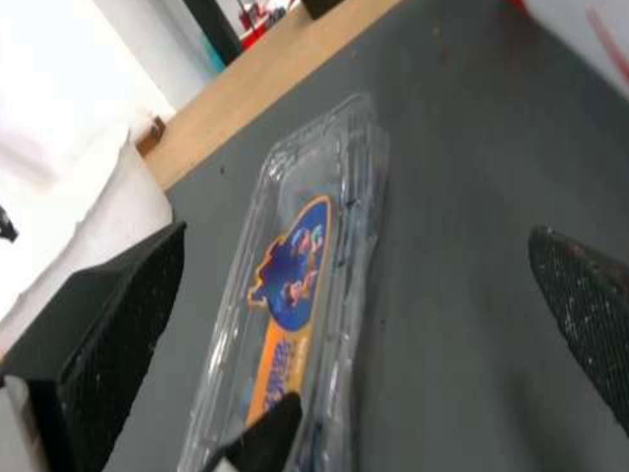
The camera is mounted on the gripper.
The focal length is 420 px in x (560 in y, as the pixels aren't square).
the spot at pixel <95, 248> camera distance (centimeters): 38.3
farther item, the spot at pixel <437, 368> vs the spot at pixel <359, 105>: spot at pixel <359, 105>
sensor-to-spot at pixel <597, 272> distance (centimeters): 9.1
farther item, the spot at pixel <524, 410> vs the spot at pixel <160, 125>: spot at pixel <160, 125>
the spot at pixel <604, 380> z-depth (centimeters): 9.1
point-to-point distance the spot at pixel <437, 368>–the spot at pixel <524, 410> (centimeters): 4.1
